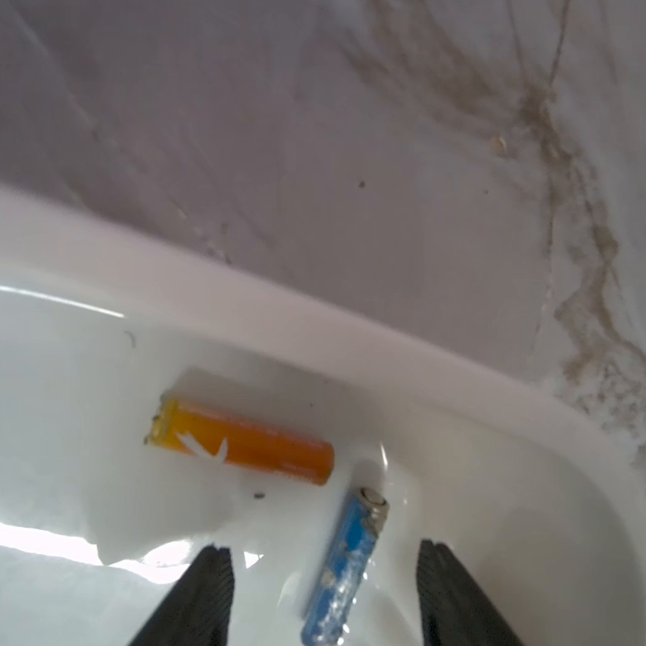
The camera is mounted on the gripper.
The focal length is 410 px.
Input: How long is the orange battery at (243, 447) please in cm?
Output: Best guess, 4.5 centimetres.
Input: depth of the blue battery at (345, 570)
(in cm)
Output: 11.4 centimetres, roughly.
